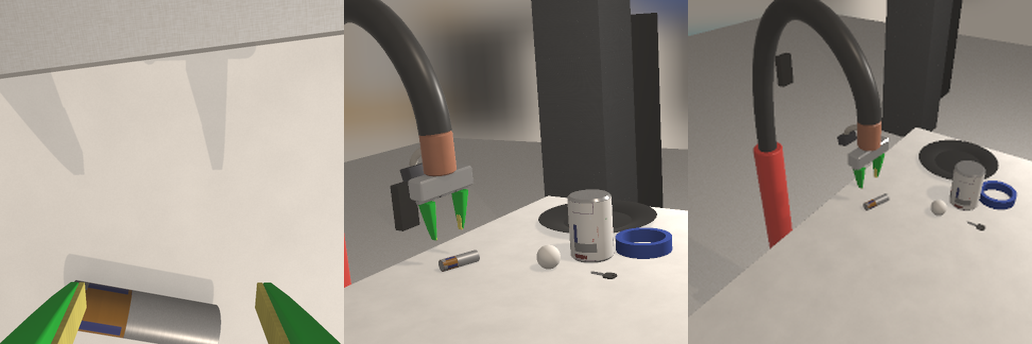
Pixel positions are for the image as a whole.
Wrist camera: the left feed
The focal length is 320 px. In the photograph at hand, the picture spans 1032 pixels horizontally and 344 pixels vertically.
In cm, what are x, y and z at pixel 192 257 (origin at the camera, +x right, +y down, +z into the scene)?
(1.0, 4.2, 15.7)

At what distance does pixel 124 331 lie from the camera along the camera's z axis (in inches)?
5.56

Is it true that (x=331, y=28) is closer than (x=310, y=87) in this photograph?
No

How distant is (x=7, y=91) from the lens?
13.5 centimetres

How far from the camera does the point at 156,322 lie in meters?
0.142

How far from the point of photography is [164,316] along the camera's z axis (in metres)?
0.144

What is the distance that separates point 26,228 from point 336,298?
159 mm

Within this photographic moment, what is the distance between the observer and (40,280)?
15.7 centimetres

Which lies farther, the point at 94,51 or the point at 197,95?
the point at 94,51

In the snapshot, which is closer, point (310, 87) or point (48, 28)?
point (310, 87)

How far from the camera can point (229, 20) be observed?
83.6cm

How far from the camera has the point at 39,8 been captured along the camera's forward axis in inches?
31.88

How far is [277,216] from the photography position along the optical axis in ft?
0.505

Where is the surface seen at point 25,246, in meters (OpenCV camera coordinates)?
(-0.070, 0.035, 0.152)

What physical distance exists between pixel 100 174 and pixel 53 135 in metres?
0.026

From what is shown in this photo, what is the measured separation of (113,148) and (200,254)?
0.066 metres

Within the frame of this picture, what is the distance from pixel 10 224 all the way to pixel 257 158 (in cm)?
11.8
